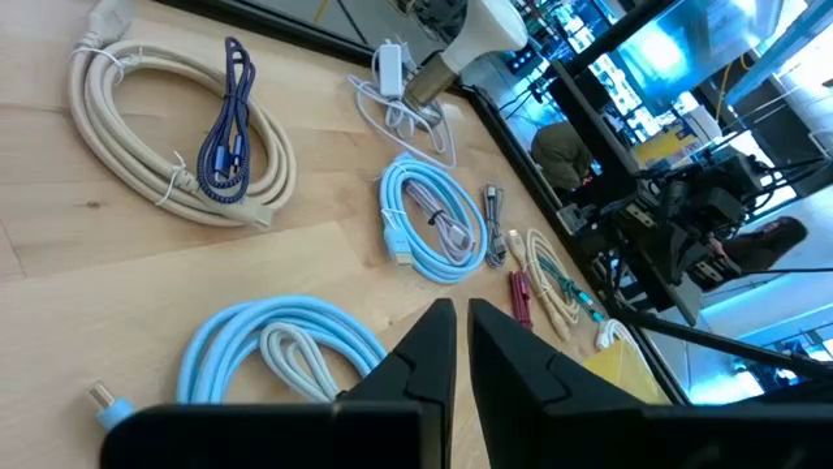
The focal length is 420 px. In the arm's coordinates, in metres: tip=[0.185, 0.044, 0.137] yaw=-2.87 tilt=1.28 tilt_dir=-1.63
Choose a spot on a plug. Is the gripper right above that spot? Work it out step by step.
Plug: pixel (113, 408)
Spot straight below the gripper: (187, 454)
Offset right in the picture ~ -0.038 m
Offset up in the picture ~ 0.004 m
Picture right, in the arm's axes = (cos(yaw), sin(yaw)) = (cos(-2.87), sin(-2.87)) = (-0.963, -0.268)
Picture up, in the arm's axes = (-sin(yaw), cos(yaw)) = (0.268, -0.963)
Move = offset right * picture right + offset up * picture up = -0.038 * (-0.963, -0.268) + 0.004 * (0.268, -0.963) = (0.038, 0.006) m
Target = tip + move = (0.185, 0.044) + (0.038, 0.006) = (0.223, 0.050) m
Length of the move = sqrt(0.038**2 + 0.006**2) = 0.038 m
Lined up (within 0.02 m)? 0.038 >= 0.02, so no
